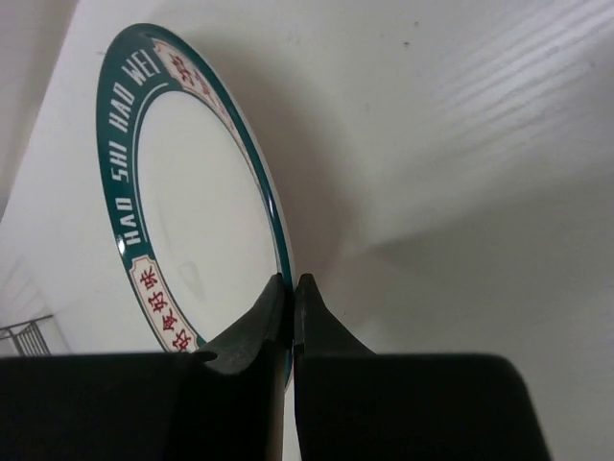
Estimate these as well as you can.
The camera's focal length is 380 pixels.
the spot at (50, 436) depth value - 2.9 cm
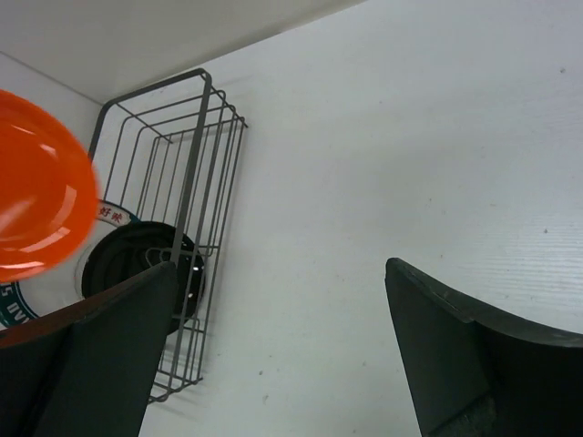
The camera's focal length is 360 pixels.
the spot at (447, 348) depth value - 8.8 cm
